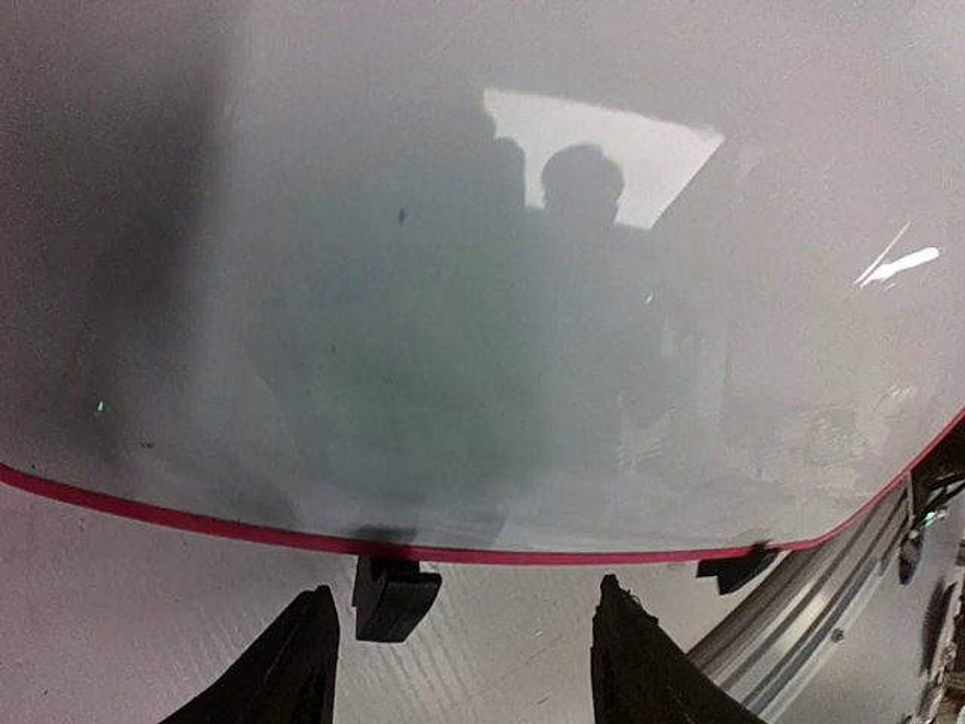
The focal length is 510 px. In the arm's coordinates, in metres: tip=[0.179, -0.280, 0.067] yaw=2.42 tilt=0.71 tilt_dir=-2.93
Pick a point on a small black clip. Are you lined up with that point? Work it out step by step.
Small black clip: pixel (395, 592)
Spot straight below the gripper: (432, 583)
Gap right in the image ≈ -0.009 m
Gap up in the image ≈ -0.002 m
Image right, in the arm's axes = (cos(yaw), sin(yaw)) = (cos(2.42), sin(2.42)) = (-0.751, 0.661)
Image up, in the arm's axes = (-sin(yaw), cos(yaw)) = (-0.661, -0.751)
Move = gap right × image right + gap up × image up = -0.009 × (-0.751, 0.661) + (-0.002) × (-0.661, -0.751) = (0.008, -0.004) m
New position = tip + move = (0.179, -0.280) + (0.008, -0.004) = (0.187, -0.284) m
Distance to move = √(0.008² + (-0.004)²) = 0.009 m
Lined up (within 0.02 m)? 0.009 < 0.02, so yes
